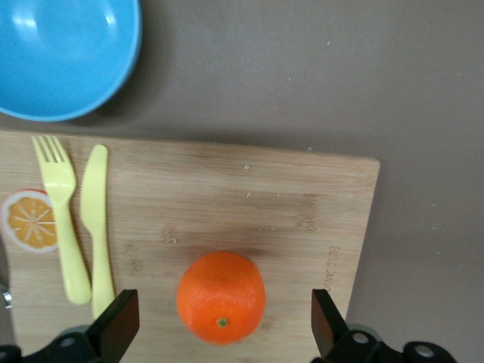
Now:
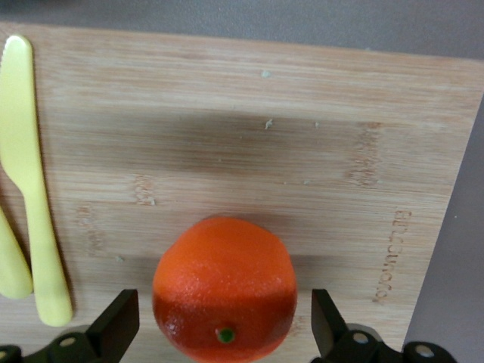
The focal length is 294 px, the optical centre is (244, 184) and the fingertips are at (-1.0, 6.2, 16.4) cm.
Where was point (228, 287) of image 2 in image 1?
[223, 295]
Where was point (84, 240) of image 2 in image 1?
[127, 265]
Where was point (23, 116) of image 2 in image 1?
[98, 189]
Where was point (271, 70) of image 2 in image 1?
[249, 164]
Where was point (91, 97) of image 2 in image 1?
[140, 178]
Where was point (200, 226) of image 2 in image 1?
[205, 257]
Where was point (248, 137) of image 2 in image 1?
[236, 202]
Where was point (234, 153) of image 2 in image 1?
[227, 212]
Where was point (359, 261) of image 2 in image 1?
[308, 278]
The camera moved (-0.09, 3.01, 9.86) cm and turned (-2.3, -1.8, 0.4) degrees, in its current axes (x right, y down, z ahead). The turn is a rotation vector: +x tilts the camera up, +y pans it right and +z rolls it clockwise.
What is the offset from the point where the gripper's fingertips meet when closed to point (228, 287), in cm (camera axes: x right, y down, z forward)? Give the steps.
Same point in image 1: (223, 295)
Lens distortion: small
With the camera's turn undone = (223, 295) rotated by (2.3, 1.8, -0.4) degrees = (233, 282)
Shift in x = 233 - 228 = 5 px, too small to triangulate
Estimated depth ≈ 12.8 cm
Right of the camera = (x - centre x) * depth / focal length = (228 - 244) * 12.8 / 294 = -0.7 cm
Down from the camera = (y - centre y) * depth / focal length = (287 - 184) * 12.8 / 294 = 4.5 cm
Offset = (right, down, depth) - fingertips = (-0.7, 4.5, 12.8) - (-1.0, 6.2, 16.4) = (0.3, -1.7, -3.6) cm
Between the fingers? no
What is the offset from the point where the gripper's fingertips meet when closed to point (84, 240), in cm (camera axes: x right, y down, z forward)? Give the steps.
Same point in image 1: (127, 265)
Lens distortion: small
With the camera's turn undone = (127, 265) rotated by (2.3, 1.8, -0.4) degrees = (139, 252)
Shift in x = 139 - 84 = 55 px
Pixels from centre = 139 - 244 = -105 px
Depth = (focal length * move right - pixels from centre * move ahead) / shift = (294 * (-0.09) - (-105) * 9.86) / 55 = (-26.46 - (-1035.3)) / 55 = 1008.84 / 55 = 18.3 cm
Right of the camera = (x - centre x) * depth / focal length = (84 - 244) * 18.3 / 294 = -10.0 cm
Down from the camera = (y - centre y) * depth / focal length = (240 - 184) * 18.3 / 294 = 3.5 cm
Offset = (right, down, depth) - fingertips = (-10.0, 3.5, 18.3) - (-1.0, 6.2, 16.4) = (-9.0, -2.7, 1.9) cm
Between the fingers? no
